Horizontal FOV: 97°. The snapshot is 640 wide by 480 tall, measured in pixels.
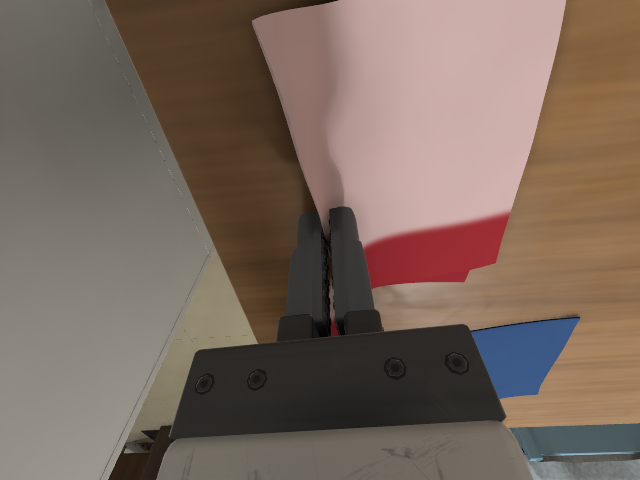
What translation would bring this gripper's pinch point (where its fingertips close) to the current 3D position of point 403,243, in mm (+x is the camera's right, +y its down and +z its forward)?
(48, 10, 43)

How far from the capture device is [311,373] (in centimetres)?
6.4

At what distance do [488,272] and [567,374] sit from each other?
191 millimetres

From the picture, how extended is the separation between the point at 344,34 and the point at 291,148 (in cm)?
5.2

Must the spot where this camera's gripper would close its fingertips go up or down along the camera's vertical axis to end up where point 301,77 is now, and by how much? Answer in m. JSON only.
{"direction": "up", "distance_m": 0.044}

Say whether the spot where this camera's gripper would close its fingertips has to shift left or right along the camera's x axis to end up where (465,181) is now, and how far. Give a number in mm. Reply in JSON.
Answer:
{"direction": "right", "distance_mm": 72}

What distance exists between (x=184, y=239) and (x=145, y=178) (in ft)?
0.57

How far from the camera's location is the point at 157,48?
0.11 m

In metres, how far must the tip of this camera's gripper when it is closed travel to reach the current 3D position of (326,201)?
0.01

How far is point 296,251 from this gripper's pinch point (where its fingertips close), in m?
0.03

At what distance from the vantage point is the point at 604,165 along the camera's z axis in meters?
0.14

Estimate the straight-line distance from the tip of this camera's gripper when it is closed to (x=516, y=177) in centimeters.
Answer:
10.1

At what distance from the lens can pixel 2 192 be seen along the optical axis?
1.056ft

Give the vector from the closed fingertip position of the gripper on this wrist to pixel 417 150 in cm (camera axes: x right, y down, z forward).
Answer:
(4.4, -3.6, 0.7)

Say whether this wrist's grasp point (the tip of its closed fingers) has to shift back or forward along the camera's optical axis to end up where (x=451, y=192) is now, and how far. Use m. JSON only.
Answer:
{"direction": "forward", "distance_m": 0.021}

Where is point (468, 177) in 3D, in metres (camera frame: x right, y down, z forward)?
(0.077, -0.032, 0.145)

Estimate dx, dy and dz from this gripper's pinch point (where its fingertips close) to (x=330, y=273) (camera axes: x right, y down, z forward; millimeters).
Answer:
(4, 31, 63)

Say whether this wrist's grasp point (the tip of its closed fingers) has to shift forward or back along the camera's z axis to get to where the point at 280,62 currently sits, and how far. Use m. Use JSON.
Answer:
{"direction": "back", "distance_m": 0.051}

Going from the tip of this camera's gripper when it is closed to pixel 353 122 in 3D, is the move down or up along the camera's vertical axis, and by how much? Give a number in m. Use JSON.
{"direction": "up", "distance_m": 0.042}

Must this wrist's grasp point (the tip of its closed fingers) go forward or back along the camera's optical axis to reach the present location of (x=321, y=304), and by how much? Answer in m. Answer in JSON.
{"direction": "back", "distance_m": 0.041}
